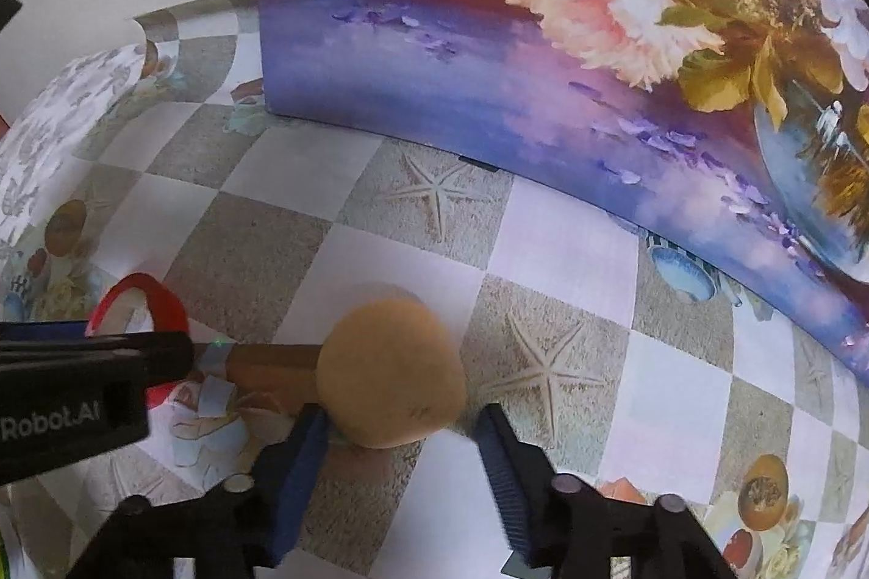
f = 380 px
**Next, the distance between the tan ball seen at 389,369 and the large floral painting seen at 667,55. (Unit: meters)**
0.156 m or so.

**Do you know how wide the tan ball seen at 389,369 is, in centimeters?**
Looks like 4.7 cm.

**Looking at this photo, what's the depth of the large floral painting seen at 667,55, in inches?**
Around 3.4 in.

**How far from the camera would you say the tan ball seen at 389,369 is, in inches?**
I'd estimate 4.6 in.

